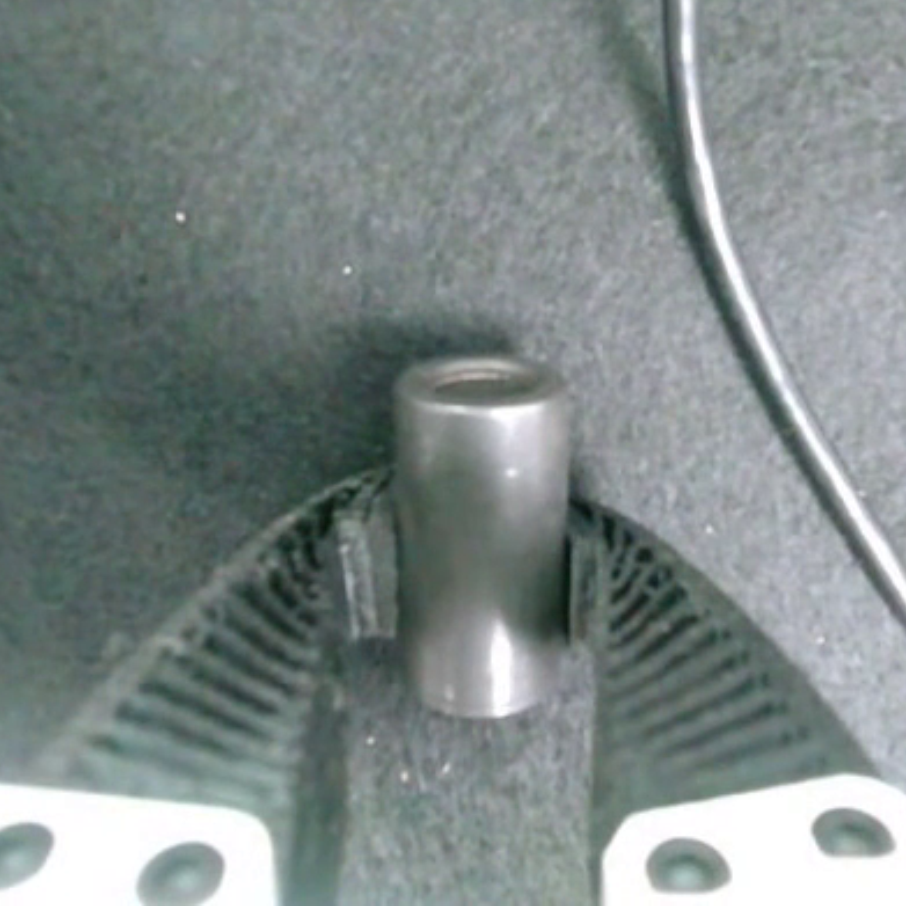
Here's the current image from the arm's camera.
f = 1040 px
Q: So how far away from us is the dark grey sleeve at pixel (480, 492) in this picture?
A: 10.8 cm
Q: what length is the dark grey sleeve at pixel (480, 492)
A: 3.9 cm
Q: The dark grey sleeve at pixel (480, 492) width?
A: 1.8 cm
